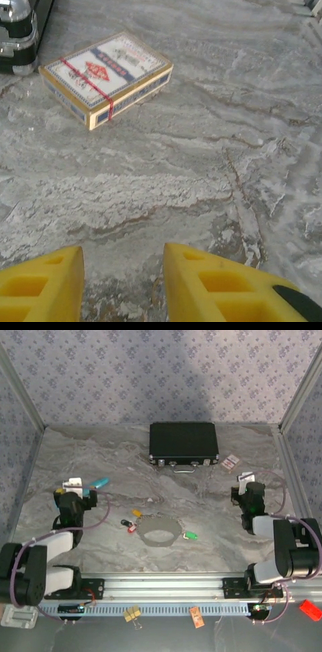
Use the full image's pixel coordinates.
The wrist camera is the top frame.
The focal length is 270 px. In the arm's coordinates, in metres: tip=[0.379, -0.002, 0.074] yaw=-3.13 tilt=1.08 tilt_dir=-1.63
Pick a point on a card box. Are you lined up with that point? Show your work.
Card box: at (106, 75)
Going straight down, the gripper lands at: (110, 289)
Gap right in the image ≈ -0.006 m
Gap up in the image ≈ 0.140 m
Image right, in the arm's axes = (cos(yaw), sin(yaw)) = (cos(-3.13), sin(-3.13)) = (-1.000, -0.012)
Image up, in the arm's axes = (-sin(yaw), cos(yaw)) = (0.012, -1.000)
Move = gap right × image right + gap up × image up = -0.006 × (-1.000, -0.012) + 0.140 × (0.012, -1.000) = (0.008, -0.140) m
Target = tip + move = (0.379, -0.002) + (0.008, -0.140) = (0.387, -0.142) m
Distance to move = √(0.008² + (-0.140)²) = 0.140 m
Lined up (within 0.02 m)? 0.140 ≥ 0.02, so no
